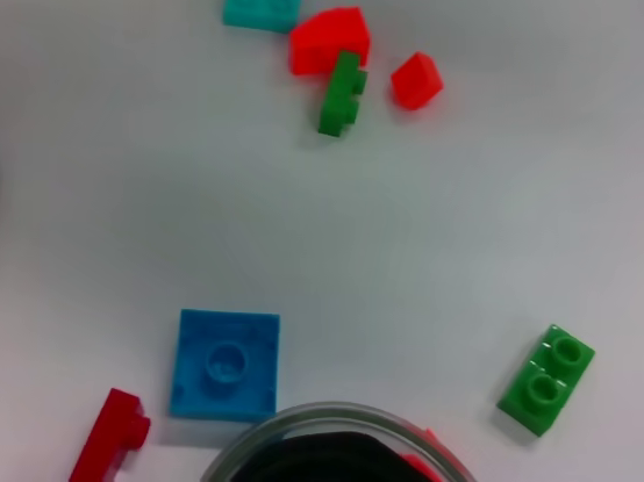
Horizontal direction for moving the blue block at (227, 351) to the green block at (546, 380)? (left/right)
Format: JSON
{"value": "right"}
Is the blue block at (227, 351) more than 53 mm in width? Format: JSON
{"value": false}
